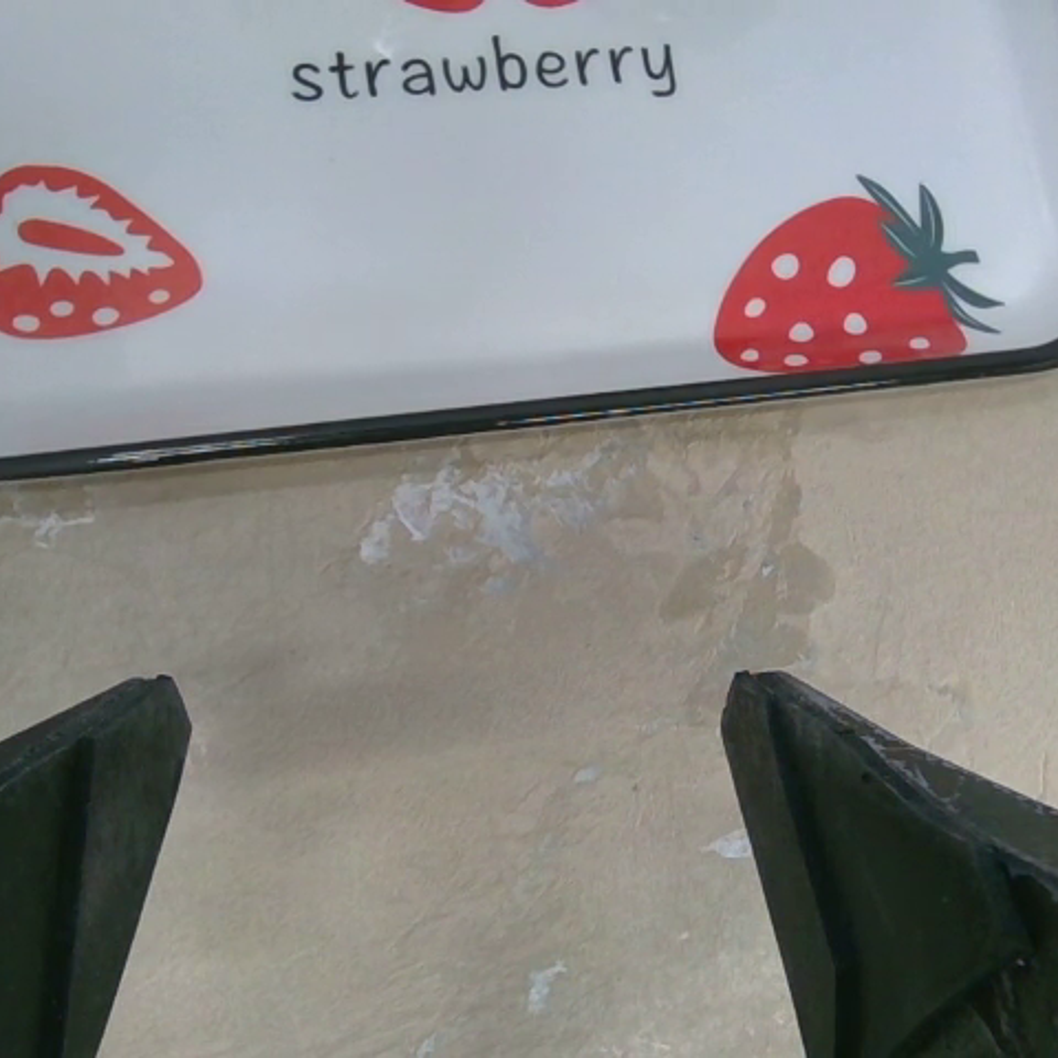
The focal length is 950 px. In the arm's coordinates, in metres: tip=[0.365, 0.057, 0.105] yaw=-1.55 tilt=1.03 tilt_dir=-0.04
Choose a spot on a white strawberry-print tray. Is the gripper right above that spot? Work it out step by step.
White strawberry-print tray: pixel (186, 230)
Where the gripper would land: (435, 707)
Offset right in the picture ≈ -0.068 m
Offset up in the picture ≈ 0.120 m
Picture right, in the arm's axes = (cos(yaw), sin(yaw)) = (cos(-1.55), sin(-1.55)) = (0.021, -1.000)
Picture up, in the arm's axes = (-sin(yaw), cos(yaw)) = (1.000, 0.021)
Move = offset right × picture right + offset up × picture up = -0.068 × (0.021, -1.000) + 0.120 × (1.000, 0.021) = (0.119, 0.071) m
Target = tip + move = (0.365, 0.057) + (0.119, 0.071) = (0.484, 0.128) m
Length of the move = √(0.119² + 0.071²) = 0.139 m
Lined up (within 0.02 m)? 0.139 ≥ 0.02, so no
